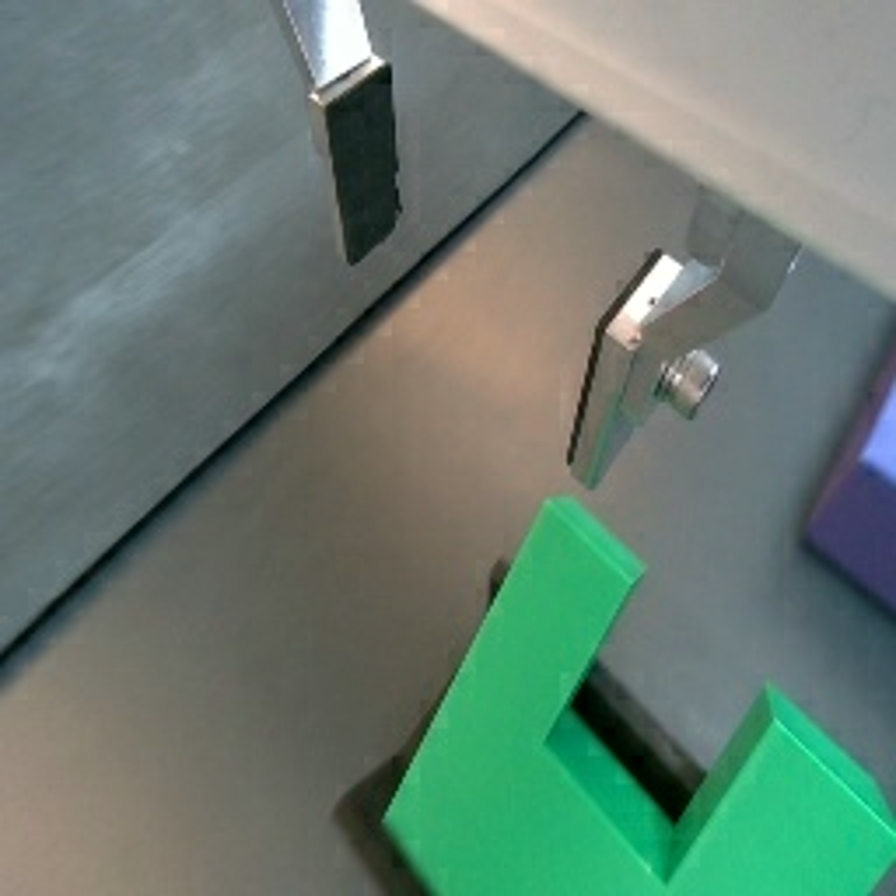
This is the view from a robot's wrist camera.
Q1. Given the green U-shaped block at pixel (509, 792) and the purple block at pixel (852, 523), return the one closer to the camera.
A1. green U-shaped block

